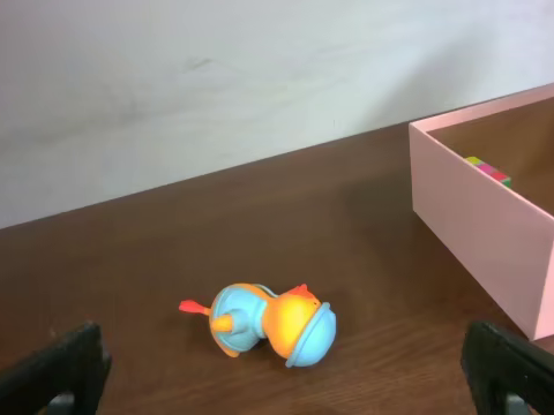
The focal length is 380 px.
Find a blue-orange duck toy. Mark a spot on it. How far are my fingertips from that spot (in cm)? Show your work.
Where the fingertips would meet: pixel (285, 340), depth: about 9.5 cm
Blue-orange duck toy: pixel (253, 315), depth: about 27.6 cm
Forward = object depth - fingertip depth = 27.6 - 9.5 = 18.1 cm
Right of the fingertips: about -2.6 cm
Down from the fingertips: about 4.5 cm
Distance = sqrt(forward^2 + right^2 + down^2) = sqrt(18.1^2 + (-2.6)^2 + 4.5^2) = 18.8 cm
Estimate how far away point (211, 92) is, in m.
0.571
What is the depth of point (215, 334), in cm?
29.2
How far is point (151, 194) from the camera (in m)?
0.612
